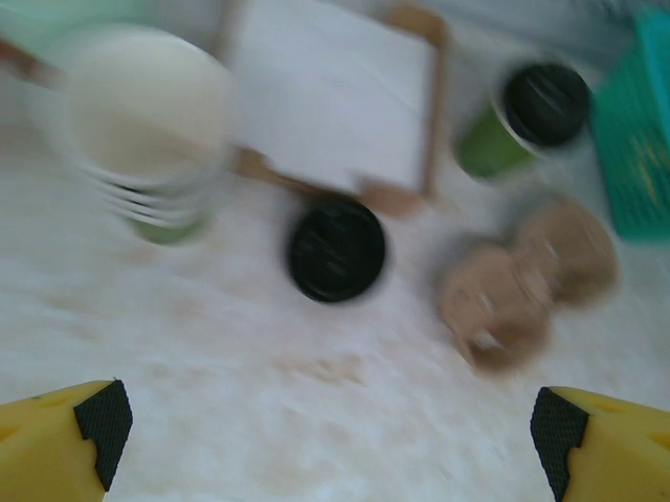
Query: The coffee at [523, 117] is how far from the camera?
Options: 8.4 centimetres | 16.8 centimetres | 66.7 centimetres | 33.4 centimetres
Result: 33.4 centimetres
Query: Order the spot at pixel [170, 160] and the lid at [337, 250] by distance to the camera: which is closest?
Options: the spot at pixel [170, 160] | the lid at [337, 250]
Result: the spot at pixel [170, 160]
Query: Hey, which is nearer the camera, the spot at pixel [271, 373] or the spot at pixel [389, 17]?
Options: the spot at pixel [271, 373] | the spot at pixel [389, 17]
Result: the spot at pixel [271, 373]
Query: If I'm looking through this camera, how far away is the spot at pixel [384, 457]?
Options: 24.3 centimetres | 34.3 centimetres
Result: 34.3 centimetres
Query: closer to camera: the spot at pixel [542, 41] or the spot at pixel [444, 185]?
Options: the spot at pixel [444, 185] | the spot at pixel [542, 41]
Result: the spot at pixel [444, 185]
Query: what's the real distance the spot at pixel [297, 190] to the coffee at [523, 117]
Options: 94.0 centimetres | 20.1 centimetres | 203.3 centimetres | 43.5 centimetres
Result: 20.1 centimetres
